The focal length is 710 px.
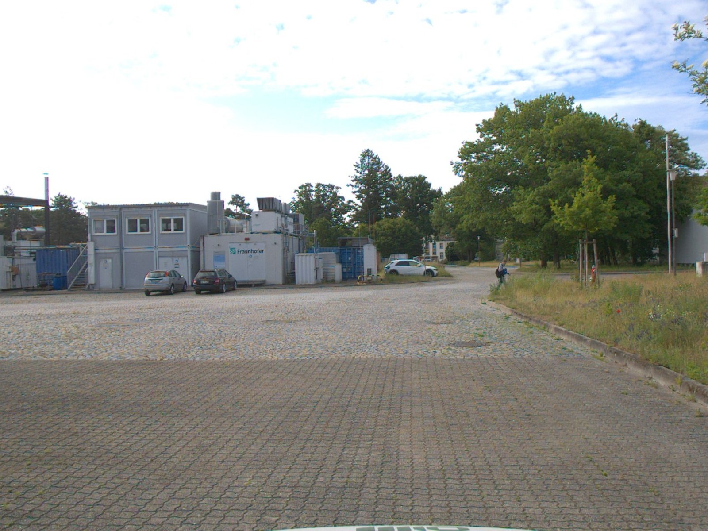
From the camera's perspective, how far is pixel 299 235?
6053 centimetres

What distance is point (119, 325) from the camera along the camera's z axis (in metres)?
18.9

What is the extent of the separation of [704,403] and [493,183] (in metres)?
63.9

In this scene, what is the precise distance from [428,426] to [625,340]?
5.16 m

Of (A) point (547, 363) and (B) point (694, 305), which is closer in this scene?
(A) point (547, 363)

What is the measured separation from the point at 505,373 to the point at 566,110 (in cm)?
6468

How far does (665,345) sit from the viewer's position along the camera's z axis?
28.9ft

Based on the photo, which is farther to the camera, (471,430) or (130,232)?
(130,232)

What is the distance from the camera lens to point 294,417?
23.5 ft

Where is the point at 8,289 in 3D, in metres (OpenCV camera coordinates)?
(-26.67, 1.79, 56.06)

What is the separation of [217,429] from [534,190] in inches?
2319

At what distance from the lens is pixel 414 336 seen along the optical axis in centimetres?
1443

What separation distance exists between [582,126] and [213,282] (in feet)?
119

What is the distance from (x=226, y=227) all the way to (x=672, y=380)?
46.7m

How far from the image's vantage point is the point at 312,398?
8.01m

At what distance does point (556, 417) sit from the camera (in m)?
6.79

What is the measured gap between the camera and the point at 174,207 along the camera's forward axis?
51.3m

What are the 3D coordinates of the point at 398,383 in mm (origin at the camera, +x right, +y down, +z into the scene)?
(559, 1405, 8932)

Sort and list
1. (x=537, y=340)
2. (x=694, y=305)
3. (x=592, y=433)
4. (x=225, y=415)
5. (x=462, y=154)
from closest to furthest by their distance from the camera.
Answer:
(x=592, y=433)
(x=225, y=415)
(x=694, y=305)
(x=537, y=340)
(x=462, y=154)

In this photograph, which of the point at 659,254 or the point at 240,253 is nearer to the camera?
the point at 240,253

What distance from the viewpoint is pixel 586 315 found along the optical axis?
1482cm

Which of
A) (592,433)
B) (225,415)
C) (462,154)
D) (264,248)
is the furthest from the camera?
(462,154)

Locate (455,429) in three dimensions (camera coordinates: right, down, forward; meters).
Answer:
(0.93, 1.43, 6.50)
